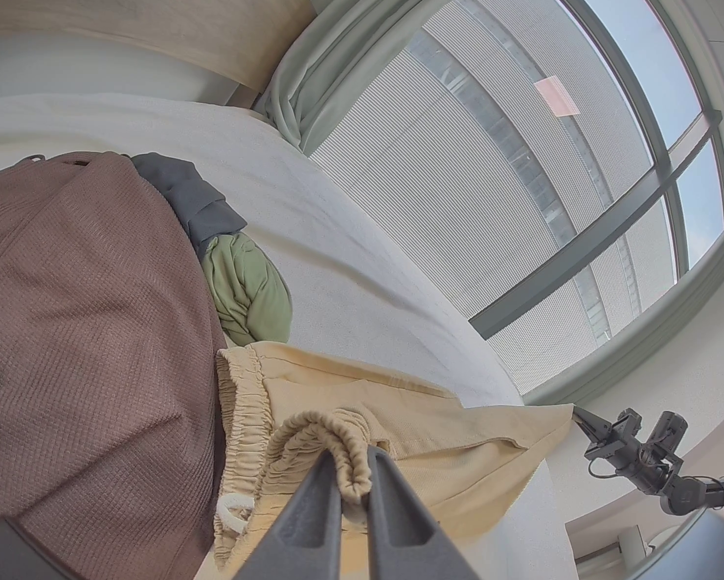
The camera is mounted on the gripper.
sensor-to-point column 368, row 173 distance: 1.137 m
camera depth of point column 174, row 353: 0.136 m
spatial distance point column 557, row 307 to point column 507, row 129: 1.026 m
farther target (point column 232, row 273, point column 507, row 129): Point column 507, row 129
point column 356, row 107 to point column 368, row 173 straight line: 0.304 m
closer to viewer point column 438, row 174 vs point column 557, row 307: Point column 438, row 174
Distance (point column 232, row 273, point column 438, row 174): 1.163 m
point column 356, row 107 depth estimate: 1.002 m
